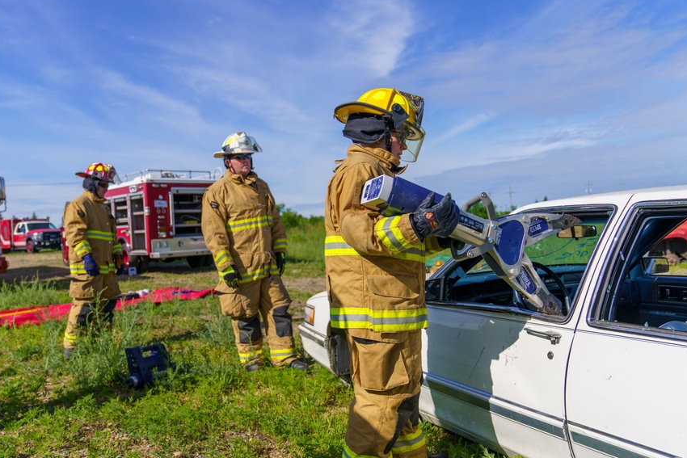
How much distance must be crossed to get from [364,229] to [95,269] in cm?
373

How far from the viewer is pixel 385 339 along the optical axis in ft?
7.47

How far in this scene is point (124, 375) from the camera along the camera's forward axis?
4366 millimetres

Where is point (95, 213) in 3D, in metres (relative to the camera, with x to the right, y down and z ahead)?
(-2.42, -0.15, 5.13)

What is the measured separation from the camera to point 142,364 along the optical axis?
415 centimetres

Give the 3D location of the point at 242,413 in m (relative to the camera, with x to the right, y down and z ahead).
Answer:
(-0.68, 1.25, 3.51)

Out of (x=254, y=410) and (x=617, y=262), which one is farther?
(x=254, y=410)

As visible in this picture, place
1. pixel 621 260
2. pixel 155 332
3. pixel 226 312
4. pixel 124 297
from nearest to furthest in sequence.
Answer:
1. pixel 621 260
2. pixel 226 312
3. pixel 155 332
4. pixel 124 297

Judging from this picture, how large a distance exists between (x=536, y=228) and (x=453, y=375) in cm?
87

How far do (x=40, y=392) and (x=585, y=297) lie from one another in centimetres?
412

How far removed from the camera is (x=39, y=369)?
4.57m

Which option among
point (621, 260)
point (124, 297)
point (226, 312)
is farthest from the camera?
point (124, 297)

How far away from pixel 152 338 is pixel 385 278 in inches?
164

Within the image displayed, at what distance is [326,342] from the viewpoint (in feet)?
11.7

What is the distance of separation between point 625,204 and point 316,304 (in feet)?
7.48

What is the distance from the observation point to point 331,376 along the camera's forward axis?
4.11 meters

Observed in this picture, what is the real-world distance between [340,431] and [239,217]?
208cm

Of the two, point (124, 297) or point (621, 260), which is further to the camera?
point (124, 297)

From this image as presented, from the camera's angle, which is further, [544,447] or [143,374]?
[143,374]

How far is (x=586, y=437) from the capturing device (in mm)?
2033

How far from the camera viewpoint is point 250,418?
3.48m

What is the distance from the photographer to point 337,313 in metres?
2.46

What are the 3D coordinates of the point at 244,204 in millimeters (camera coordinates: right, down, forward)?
(-856, -209, 4520)
